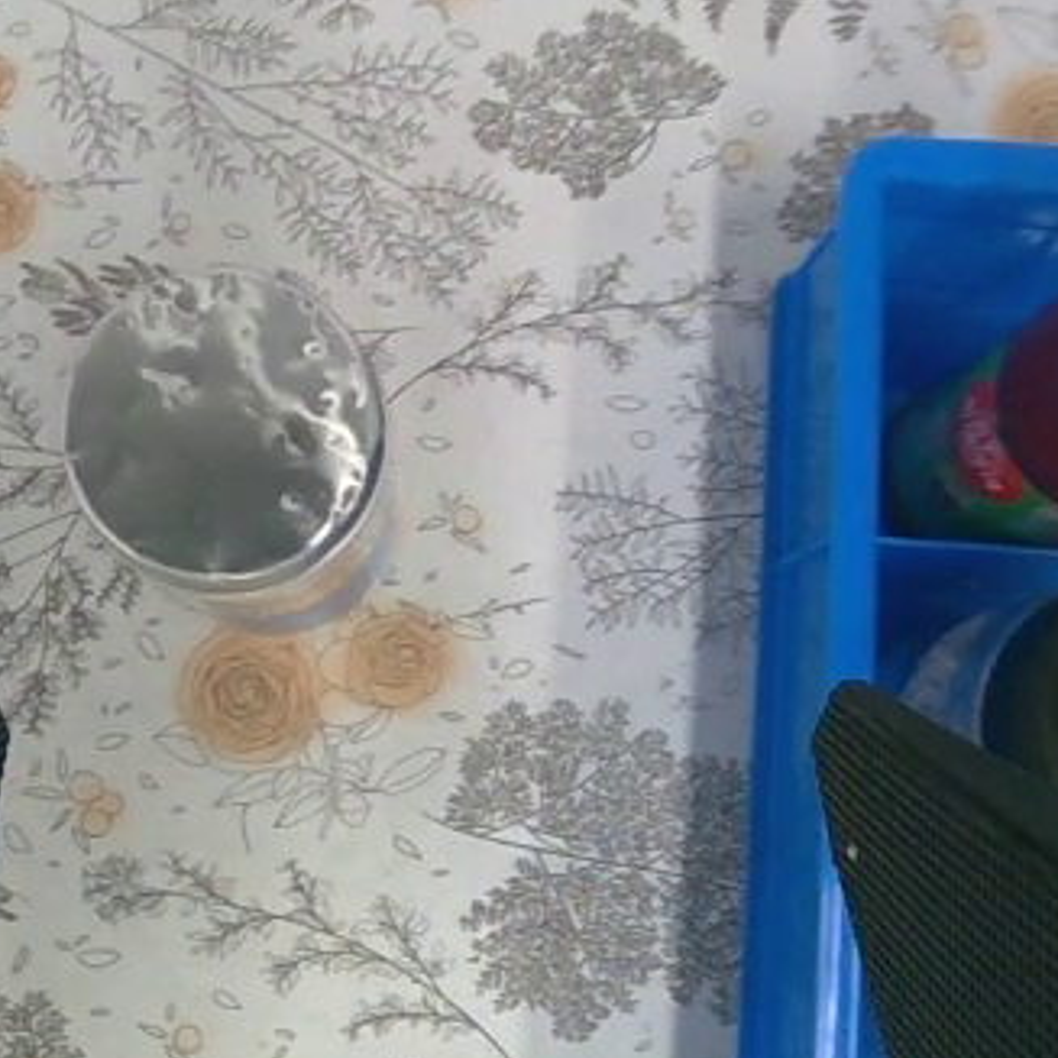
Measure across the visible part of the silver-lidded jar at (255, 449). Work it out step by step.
Actual size ≈ 5.5 cm
Edge pixels: (66, 449), (383, 449)
Size in the image = 383 - 66 = 317 px
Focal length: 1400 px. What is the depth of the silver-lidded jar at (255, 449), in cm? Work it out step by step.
Depth = focal length · actual size / size in the image = 1400 · 5.5 / 317 = 24.3 cm
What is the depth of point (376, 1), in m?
0.416
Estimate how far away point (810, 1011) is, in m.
0.297
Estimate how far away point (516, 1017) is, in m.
0.371
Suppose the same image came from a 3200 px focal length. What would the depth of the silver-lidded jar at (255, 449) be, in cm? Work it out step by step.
Depth = focal length · actual size / size in the image = 3200 · 5.5 / 317 = 55.5 cm
